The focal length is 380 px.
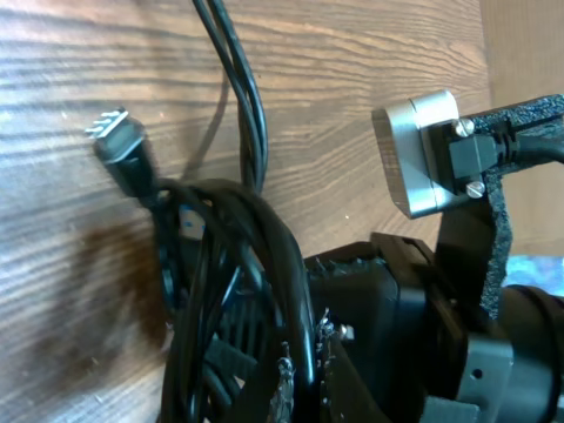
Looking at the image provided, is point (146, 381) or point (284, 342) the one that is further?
point (146, 381)

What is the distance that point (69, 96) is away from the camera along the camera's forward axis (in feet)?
0.48

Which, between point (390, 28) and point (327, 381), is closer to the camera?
point (327, 381)

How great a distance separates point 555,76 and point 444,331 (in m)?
0.77

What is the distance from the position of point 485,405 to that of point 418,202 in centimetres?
6.3

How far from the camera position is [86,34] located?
15.4cm

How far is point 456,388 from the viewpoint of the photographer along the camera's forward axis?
0.347ft

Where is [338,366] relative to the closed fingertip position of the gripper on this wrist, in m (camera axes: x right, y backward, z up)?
(0.004, 0.025, 0.005)

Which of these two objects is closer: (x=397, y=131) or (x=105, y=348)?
(x=397, y=131)

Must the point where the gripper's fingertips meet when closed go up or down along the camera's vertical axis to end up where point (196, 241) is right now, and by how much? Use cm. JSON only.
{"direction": "up", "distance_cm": 2.2}

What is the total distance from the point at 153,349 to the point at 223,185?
3.26 inches

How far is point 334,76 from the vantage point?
0.29 metres

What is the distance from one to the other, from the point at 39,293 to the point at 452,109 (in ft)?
0.49

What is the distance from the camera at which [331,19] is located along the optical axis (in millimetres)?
290

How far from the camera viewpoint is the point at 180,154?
0.18m

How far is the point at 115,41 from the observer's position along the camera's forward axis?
0.16 m

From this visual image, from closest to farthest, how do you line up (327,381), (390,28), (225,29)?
(327,381)
(225,29)
(390,28)

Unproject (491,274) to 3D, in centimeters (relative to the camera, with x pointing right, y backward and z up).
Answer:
(6.8, -11.8, -2.0)

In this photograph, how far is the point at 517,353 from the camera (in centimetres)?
12.3

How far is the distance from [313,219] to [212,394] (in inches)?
5.85

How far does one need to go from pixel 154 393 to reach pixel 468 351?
0.429ft

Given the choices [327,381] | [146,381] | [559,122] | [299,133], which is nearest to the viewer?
[327,381]

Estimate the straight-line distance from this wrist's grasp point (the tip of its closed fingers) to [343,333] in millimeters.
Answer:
34

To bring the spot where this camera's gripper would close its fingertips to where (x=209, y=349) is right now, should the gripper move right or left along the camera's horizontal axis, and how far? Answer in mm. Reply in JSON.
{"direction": "left", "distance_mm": 32}

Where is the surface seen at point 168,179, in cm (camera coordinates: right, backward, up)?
(-5.0, -17.6, 1.5)

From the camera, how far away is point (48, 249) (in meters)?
0.14

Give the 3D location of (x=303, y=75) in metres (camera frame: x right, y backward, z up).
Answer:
(0.015, -0.260, 0.093)
